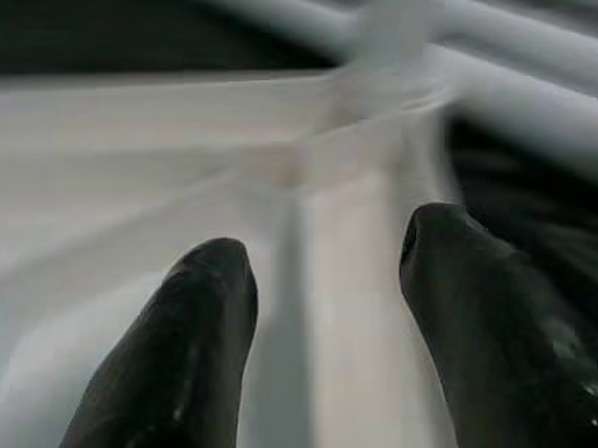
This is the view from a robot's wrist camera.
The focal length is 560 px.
Measured from the camera, the closer of point x=412, y=236 and point x=454, y=417 is point x=454, y=417.
Point x=536, y=397 lies at a distance from point x=412, y=236 of about 42 mm.
Measured from the camera, the farther of point x=563, y=334 and point x=423, y=230 is point x=423, y=230.
The estimated depth of point x=438, y=319 from the camera is 82 mm.
Checking point x=536, y=397 against point x=248, y=297, the farther from the camera turns out to be point x=248, y=297.
